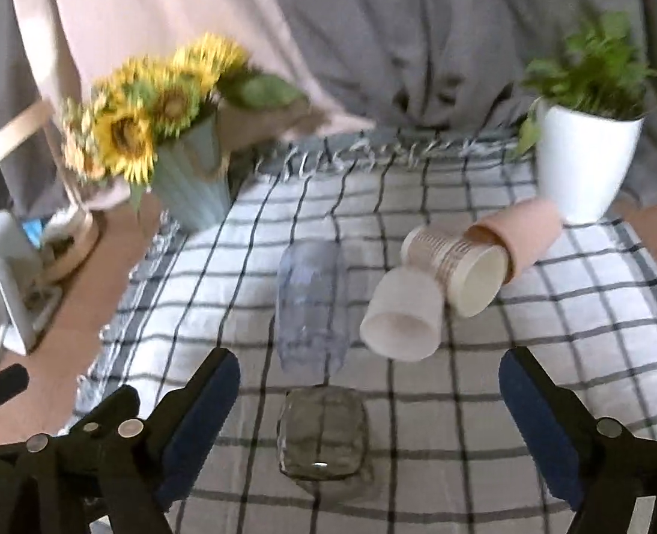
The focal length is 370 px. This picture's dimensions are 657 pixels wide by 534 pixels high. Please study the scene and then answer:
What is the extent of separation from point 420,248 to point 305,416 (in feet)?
0.671

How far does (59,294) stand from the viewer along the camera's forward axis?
1.662 ft

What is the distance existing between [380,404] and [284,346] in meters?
0.094

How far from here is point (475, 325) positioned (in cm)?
33.1

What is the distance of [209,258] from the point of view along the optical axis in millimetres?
487

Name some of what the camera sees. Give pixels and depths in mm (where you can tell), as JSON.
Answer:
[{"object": "striped paper cup", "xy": [459, 268], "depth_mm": 310}, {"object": "dark glass cup", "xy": [324, 439]}, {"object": "pink cup", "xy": [519, 234], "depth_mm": 318}, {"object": "clear plastic cup", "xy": [311, 312]}, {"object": "white cup", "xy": [403, 312], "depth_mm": 284}, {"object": "sunflower vase", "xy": [196, 187], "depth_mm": 485}]

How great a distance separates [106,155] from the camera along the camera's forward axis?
0.362m

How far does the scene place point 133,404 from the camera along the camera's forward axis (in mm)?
150

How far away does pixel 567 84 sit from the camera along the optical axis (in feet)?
0.976

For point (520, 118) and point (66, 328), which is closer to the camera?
point (66, 328)

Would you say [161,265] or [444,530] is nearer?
[444,530]

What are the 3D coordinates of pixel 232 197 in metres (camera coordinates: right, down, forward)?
(-0.157, -0.111, 0.582)

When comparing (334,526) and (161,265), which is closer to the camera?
(334,526)

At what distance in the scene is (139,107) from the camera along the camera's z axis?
0.337 meters

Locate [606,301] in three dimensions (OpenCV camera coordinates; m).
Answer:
(0.286, 0.039, 0.304)

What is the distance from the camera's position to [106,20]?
0.413 m

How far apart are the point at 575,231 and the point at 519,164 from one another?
6.32 inches

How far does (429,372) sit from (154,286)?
36.9cm
